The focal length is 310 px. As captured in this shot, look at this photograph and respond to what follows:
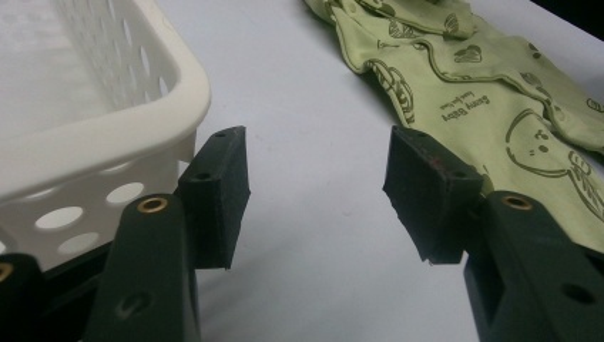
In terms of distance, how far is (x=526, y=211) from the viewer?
66 millimetres

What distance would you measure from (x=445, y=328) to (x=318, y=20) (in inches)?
9.70

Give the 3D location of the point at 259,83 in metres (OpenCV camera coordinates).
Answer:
(-0.027, -0.056, 0.195)

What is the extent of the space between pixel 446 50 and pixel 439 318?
0.247m

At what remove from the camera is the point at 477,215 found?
73 mm

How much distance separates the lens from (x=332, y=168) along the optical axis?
168 mm

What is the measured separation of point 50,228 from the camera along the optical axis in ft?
0.222

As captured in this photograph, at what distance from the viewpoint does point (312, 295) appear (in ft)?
0.407

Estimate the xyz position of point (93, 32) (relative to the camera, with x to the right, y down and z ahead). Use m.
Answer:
(-0.089, -0.059, 0.131)

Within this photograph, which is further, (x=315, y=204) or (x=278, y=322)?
(x=315, y=204)

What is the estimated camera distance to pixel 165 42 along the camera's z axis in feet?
0.243

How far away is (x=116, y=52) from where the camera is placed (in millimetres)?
111

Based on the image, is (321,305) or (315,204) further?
(315,204)

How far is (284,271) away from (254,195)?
3.8 centimetres

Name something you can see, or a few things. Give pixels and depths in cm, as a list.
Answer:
- romper (500,107): 23.1 cm

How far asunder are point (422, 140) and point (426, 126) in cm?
12.1

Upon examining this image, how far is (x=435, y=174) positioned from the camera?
78 millimetres

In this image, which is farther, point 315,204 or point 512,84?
point 512,84
